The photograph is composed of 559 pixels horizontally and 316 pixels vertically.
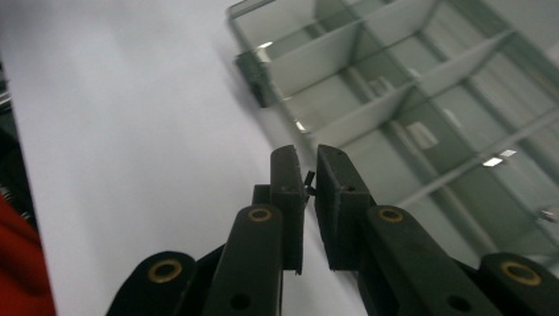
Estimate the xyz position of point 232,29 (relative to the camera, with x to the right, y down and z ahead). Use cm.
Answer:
(-2.8, -7.7, 17.1)

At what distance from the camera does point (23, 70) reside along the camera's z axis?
0.717ft

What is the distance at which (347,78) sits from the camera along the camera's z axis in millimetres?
195

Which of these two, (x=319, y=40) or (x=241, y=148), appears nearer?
(x=319, y=40)

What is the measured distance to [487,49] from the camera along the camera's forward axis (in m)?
0.15

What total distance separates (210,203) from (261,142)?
0.05 m

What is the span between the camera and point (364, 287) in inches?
2.85

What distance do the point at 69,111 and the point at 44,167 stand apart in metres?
0.04

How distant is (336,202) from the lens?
7.6cm

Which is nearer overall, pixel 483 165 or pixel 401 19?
pixel 483 165

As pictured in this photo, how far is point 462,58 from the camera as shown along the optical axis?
14.9cm

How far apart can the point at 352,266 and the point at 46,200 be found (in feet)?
0.65

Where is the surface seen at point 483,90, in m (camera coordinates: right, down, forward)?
(0.133, -0.044, 0.185)

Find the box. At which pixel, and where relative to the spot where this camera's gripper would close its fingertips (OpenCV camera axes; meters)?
[343, 65], offset (0.035, -0.069, 0.080)

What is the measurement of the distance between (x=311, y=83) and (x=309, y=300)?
0.13m

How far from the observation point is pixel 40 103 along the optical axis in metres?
0.21

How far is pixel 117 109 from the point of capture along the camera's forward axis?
0.20m

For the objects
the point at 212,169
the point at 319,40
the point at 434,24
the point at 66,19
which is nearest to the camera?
the point at 319,40
